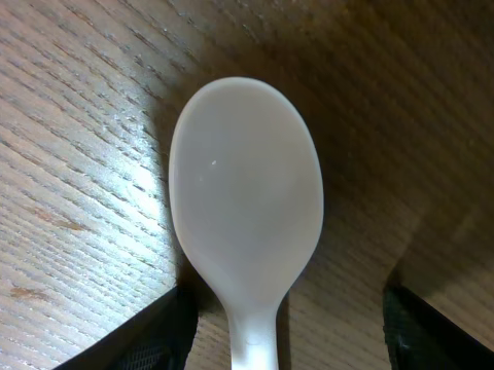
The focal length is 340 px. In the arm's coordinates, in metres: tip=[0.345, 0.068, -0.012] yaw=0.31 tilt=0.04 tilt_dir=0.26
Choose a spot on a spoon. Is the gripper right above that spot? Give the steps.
Spoon: pixel (246, 183)
Where the gripper would land: (281, 303)
Offset right in the picture ~ -0.008 m
Offset up in the picture ~ 0.041 m
Picture right, in the arm's axes = (cos(yaw), sin(yaw)) = (cos(0.31), sin(0.31)) = (0.952, 0.305)
Picture up, in the arm's axes = (-sin(yaw), cos(yaw)) = (-0.305, 0.952)
Move = offset right * picture right + offset up * picture up = -0.008 * (0.952, 0.305) + 0.041 * (-0.305, 0.952) = (-0.020, 0.037) m
New position = tip + move = (0.345, 0.068) + (-0.020, 0.037) = (0.325, 0.105) m
Length of the move = sqrt((-0.020)**2 + 0.037**2) = 0.042 m
Lined up (within 0.02 m)? 0.042 >= 0.02, so no
